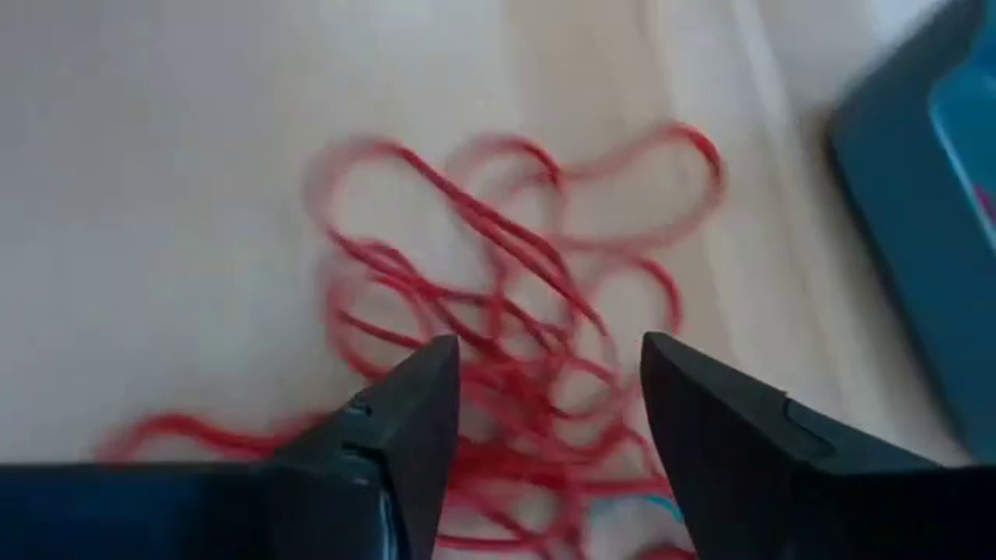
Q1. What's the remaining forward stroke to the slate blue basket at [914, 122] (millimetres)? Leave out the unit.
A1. 47

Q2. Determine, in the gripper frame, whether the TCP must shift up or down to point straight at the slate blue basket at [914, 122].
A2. up

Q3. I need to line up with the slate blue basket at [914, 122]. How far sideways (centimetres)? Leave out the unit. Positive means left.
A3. -10.3

